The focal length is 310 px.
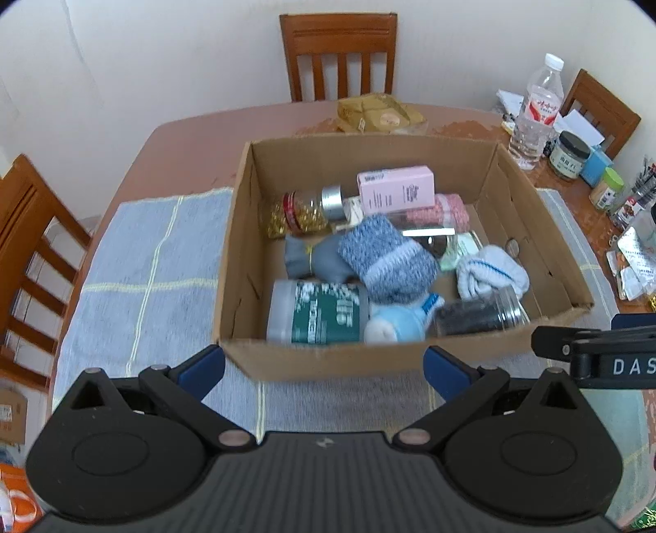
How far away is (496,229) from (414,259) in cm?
15.1

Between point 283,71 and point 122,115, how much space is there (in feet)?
2.092

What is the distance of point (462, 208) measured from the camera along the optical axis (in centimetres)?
29.8

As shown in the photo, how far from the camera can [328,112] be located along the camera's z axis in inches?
19.11

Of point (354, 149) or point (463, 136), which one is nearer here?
point (354, 149)

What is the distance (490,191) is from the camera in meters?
0.309

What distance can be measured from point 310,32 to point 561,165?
0.767m

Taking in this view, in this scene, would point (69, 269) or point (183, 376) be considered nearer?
point (183, 376)

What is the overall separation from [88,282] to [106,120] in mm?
1000

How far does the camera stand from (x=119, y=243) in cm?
32.7

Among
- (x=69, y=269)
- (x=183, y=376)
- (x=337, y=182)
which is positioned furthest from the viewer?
(x=69, y=269)

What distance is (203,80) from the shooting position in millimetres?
820

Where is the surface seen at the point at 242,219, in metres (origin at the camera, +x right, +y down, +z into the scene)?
(-0.066, -0.044, 0.231)

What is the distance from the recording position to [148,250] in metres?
0.319

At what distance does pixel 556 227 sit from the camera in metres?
0.206

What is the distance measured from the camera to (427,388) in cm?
24.0

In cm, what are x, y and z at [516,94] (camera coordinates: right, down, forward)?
(74.5, -70.5, 85.3)

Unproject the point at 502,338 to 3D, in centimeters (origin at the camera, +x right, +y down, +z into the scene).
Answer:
(12.0, 4.2, 17.9)

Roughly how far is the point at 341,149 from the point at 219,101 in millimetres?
877

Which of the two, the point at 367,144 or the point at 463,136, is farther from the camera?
the point at 463,136

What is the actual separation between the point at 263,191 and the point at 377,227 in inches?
5.51

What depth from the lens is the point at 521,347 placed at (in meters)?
0.221

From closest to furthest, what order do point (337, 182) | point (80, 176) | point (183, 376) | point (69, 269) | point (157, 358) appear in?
point (183, 376) → point (157, 358) → point (337, 182) → point (69, 269) → point (80, 176)
